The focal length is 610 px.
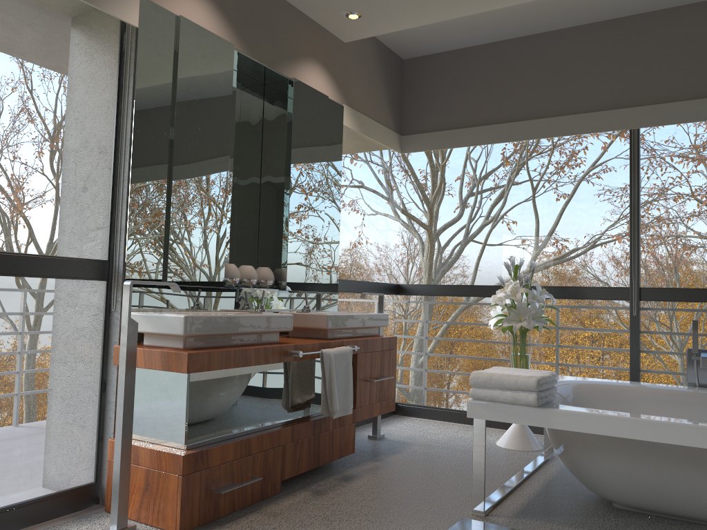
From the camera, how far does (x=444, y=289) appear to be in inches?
194

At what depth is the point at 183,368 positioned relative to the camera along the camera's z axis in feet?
8.01

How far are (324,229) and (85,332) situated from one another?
323 cm

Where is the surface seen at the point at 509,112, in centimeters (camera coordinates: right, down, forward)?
(120, -113, 472)

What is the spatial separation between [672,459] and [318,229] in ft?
7.85

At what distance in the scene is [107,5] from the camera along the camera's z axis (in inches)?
105

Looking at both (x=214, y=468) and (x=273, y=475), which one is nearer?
(x=214, y=468)

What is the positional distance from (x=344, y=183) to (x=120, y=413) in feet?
14.8

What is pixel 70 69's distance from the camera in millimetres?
6634

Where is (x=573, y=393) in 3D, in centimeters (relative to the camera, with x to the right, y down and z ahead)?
(125, 77, 349)

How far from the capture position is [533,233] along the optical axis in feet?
21.5

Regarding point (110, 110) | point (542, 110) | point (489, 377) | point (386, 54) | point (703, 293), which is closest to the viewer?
point (489, 377)

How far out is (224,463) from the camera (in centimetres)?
261

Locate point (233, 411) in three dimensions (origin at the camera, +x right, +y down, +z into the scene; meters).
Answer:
(-0.53, 0.68, 2.73)

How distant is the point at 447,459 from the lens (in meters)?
3.66

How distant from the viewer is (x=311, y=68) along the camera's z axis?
4.04m

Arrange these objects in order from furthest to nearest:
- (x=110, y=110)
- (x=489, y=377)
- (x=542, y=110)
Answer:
1. (x=110, y=110)
2. (x=542, y=110)
3. (x=489, y=377)

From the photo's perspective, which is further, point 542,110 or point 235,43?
point 542,110

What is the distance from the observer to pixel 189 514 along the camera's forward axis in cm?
244

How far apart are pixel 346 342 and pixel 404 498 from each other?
91 cm

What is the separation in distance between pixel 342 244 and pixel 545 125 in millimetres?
2624

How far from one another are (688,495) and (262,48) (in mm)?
3137

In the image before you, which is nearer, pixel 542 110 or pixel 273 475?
pixel 273 475
